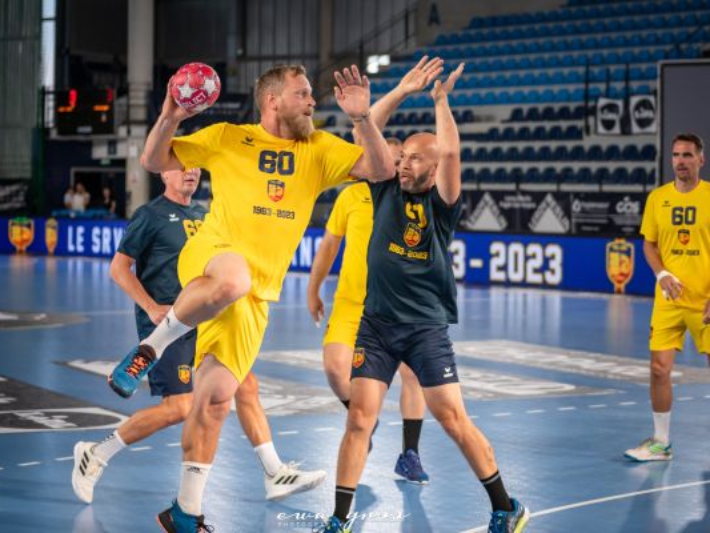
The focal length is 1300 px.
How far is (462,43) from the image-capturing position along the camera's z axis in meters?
34.1

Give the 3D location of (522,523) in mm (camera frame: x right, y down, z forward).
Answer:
(828, 1266, 6422)

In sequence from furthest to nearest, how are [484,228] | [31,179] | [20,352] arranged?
[31,179] > [484,228] > [20,352]

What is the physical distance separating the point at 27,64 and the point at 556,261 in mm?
23095

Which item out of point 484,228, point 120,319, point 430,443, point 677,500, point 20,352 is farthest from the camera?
point 484,228

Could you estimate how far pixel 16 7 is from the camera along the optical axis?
40.9 metres

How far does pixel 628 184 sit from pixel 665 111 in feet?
25.2

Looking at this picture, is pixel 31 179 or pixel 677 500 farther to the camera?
pixel 31 179

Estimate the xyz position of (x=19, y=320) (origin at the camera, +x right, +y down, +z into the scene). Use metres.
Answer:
(-4.32, 0.69, 16.70)

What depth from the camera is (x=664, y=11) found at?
30549 millimetres

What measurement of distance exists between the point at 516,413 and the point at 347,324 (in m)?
2.94

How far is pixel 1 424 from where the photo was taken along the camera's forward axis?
9.55 m

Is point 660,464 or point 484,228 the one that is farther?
point 484,228

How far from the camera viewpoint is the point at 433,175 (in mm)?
6508

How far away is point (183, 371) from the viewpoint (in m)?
7.37

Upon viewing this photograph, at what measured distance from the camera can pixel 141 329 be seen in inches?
299

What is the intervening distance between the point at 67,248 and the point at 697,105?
18244 mm

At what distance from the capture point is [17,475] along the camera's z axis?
26.0 feet

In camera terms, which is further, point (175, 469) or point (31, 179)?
point (31, 179)

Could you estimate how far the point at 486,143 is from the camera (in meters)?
30.0

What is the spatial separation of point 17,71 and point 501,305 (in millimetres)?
25372

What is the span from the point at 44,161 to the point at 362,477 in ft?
105

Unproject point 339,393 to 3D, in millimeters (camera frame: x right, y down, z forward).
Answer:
(-99, 792, 8085)
